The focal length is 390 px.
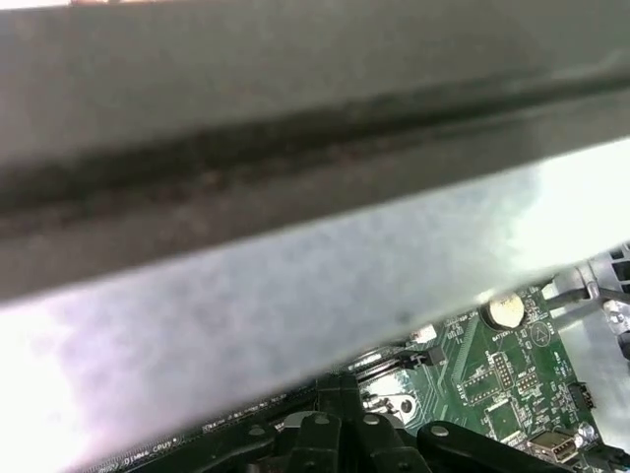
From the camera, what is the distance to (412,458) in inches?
3.21

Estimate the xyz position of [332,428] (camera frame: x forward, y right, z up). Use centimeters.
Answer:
(9.9, 0.5, -4.8)

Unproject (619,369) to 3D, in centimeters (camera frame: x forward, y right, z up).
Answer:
(22.5, 17.9, -7.5)

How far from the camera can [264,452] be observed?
9.2 cm

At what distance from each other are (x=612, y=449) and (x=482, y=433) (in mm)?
68

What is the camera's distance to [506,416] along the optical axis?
0.18 meters

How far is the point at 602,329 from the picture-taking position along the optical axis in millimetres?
228

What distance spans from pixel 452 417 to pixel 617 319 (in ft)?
0.43

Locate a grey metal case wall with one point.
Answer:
(295, 246)

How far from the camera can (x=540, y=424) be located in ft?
0.61

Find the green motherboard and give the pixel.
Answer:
[501, 379]

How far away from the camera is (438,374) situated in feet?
0.59

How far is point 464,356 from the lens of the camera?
0.18 m

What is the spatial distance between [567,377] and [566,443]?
36 millimetres

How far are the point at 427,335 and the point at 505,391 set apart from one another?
6.0 cm

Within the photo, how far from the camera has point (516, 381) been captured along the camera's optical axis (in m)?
0.19
